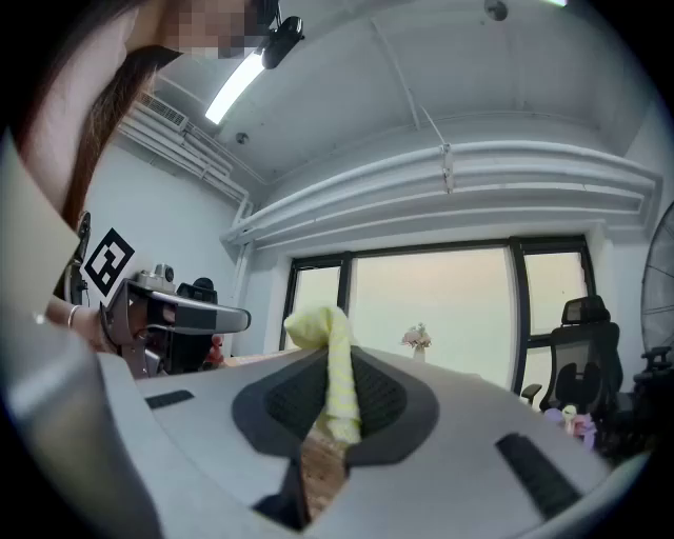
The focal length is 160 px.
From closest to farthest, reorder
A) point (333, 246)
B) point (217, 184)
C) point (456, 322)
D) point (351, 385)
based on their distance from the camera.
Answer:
1. point (351, 385)
2. point (456, 322)
3. point (333, 246)
4. point (217, 184)

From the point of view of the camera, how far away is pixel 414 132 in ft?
4.755

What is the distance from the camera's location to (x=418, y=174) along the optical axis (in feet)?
3.218

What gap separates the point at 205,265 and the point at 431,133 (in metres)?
3.521

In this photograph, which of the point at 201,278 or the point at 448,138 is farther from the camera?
the point at 448,138

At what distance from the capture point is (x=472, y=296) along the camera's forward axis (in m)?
1.152

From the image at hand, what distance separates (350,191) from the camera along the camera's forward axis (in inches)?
49.93

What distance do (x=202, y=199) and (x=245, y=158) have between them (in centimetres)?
98.5

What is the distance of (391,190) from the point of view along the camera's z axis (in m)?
1.108

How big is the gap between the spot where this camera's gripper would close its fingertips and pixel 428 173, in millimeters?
1270

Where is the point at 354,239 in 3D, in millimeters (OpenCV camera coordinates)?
(139, -278, 1556)

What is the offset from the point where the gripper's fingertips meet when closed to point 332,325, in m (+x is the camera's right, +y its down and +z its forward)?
(0.001, -0.012, 0.001)

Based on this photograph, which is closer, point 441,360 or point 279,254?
point 441,360

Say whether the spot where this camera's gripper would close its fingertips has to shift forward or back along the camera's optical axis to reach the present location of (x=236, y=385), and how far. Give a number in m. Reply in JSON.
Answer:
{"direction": "back", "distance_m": 0.060}

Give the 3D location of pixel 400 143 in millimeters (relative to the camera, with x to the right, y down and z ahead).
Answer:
(698, -1434, 1499)

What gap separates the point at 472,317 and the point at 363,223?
1329 mm

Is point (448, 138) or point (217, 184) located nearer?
point (448, 138)

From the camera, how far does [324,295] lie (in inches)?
76.94

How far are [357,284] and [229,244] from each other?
7.449 ft

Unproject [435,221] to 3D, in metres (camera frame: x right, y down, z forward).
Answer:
(0.797, -0.385, 1.190)

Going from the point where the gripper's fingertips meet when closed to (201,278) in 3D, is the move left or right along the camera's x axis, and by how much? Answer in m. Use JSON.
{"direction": "left", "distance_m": 1.128}

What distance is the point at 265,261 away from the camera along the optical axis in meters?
2.279

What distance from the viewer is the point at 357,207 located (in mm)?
1436

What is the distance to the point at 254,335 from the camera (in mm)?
1923

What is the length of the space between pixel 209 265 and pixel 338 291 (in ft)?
6.796

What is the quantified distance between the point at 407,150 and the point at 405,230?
98.7cm

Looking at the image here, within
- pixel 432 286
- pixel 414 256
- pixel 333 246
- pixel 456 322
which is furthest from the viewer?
pixel 333 246
